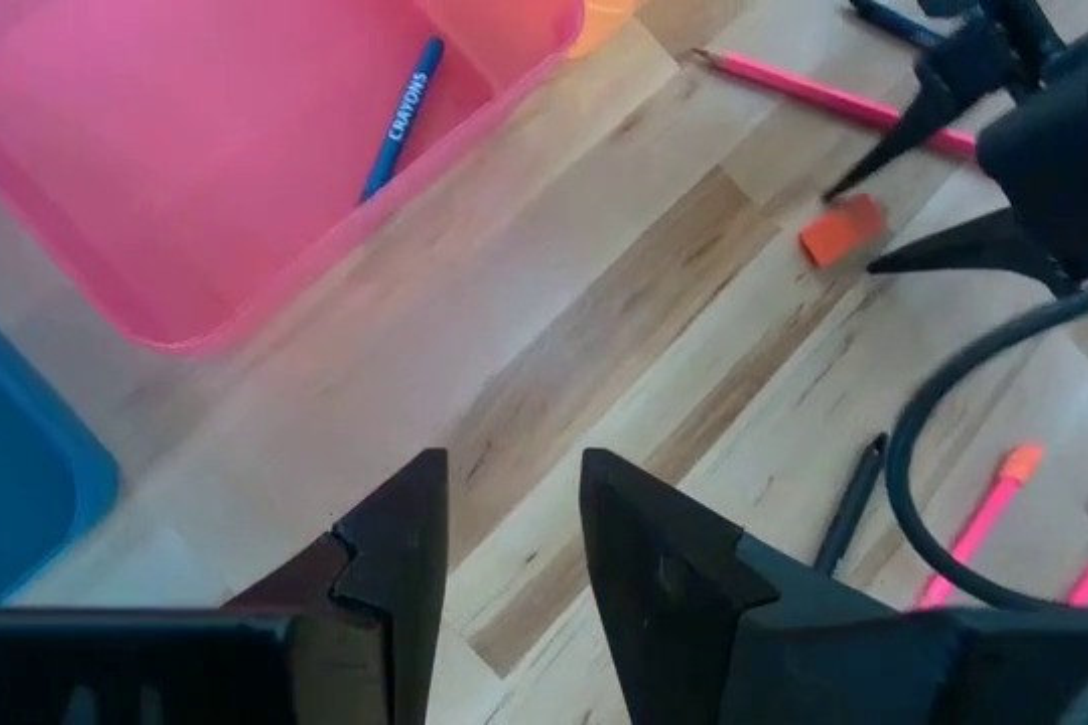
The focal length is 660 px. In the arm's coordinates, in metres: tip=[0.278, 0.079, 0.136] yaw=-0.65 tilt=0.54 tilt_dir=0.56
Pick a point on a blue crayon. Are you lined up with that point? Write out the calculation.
Blue crayon: pixel (397, 125)
Where the gripper would land: (413, 476)
Error right in the picture: about -0.010 m
Error up in the picture: about 0.138 m
Picture right, in the arm's axes = (cos(yaw), sin(yaw)) = (cos(-0.65), sin(-0.65)) = (0.796, -0.605)
Picture up, in the arm's axes = (-sin(yaw), cos(yaw)) = (0.605, 0.796)
Move = error right * picture right + error up * picture up = -0.010 * (0.796, -0.605) + 0.138 * (0.605, 0.796) = (0.076, 0.116) m
New position = tip + move = (0.278, 0.079) + (0.076, 0.116) = (0.354, 0.195) m
Distance to move = sqrt(0.076^2 + 0.116^2) = 0.139 m
Lined up (within 0.02 m)? 0.139 >= 0.02, so no
